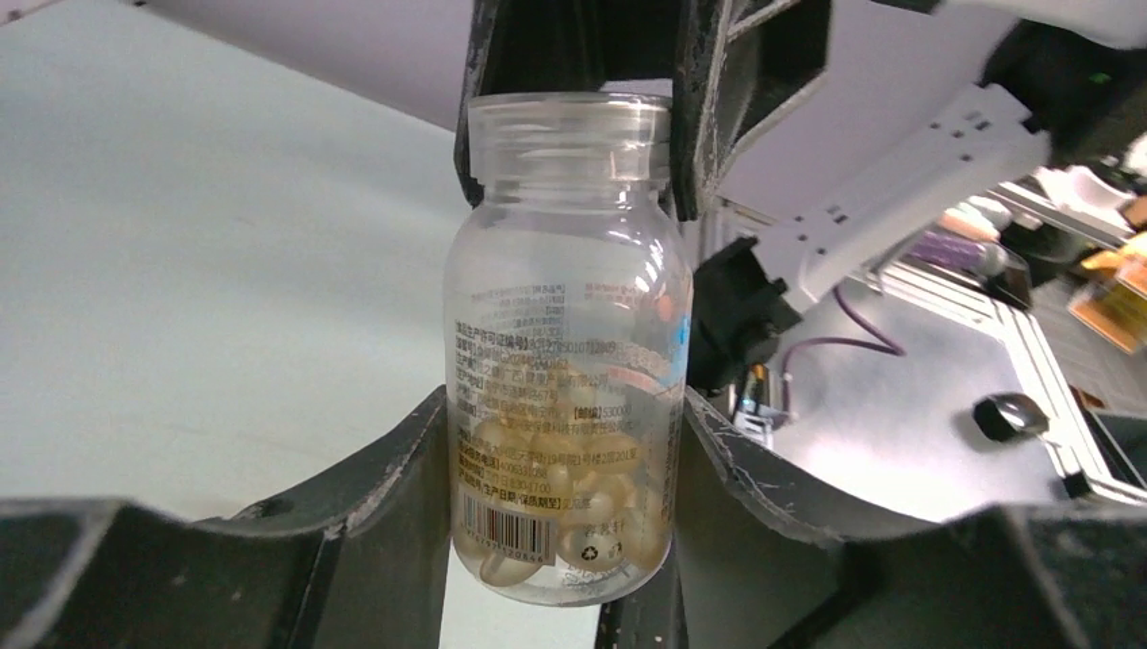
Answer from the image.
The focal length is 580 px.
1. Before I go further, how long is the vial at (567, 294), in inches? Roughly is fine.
4in
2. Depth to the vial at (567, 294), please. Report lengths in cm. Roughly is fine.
10cm
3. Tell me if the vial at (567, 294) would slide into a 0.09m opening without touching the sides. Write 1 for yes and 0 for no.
1
